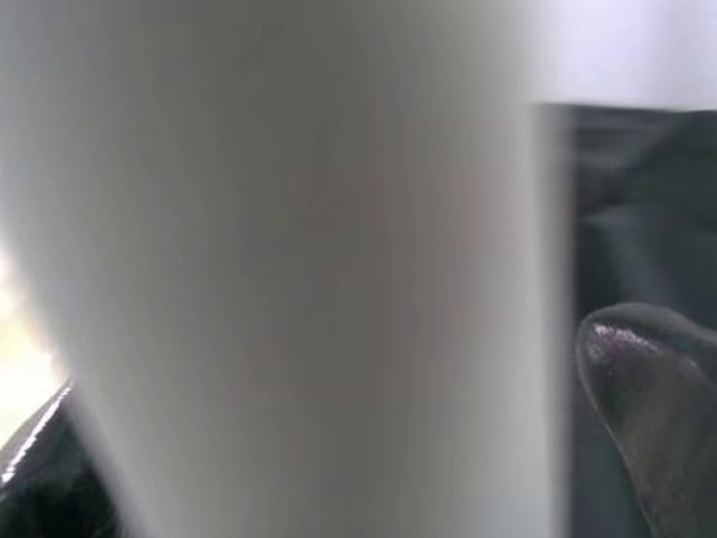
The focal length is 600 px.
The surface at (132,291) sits 6 cm from the camera.
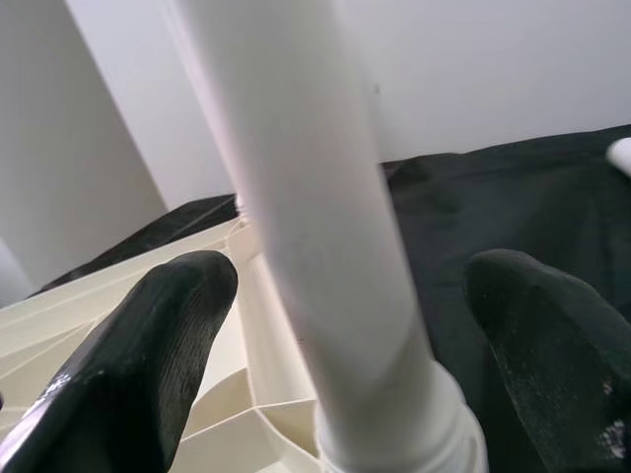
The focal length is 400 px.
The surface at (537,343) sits 7 cm from the camera.
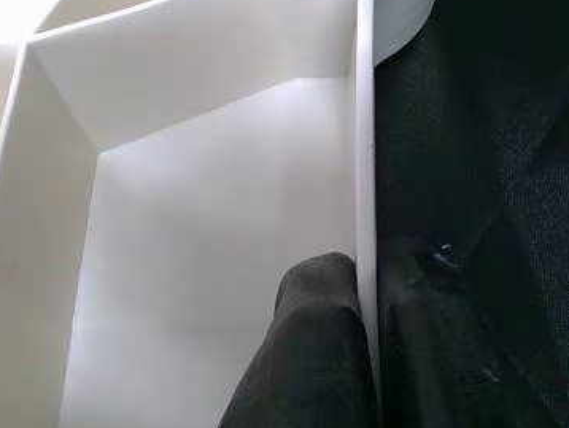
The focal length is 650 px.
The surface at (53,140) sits 14 cm from the camera.
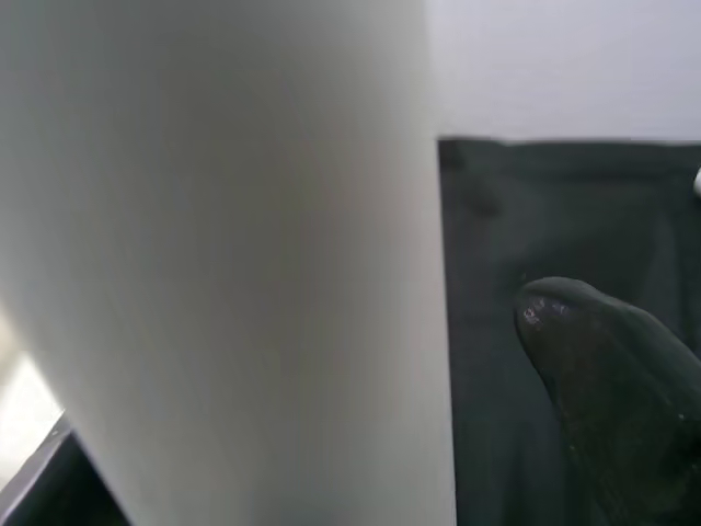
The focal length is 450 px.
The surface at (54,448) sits 7 cm from the camera.
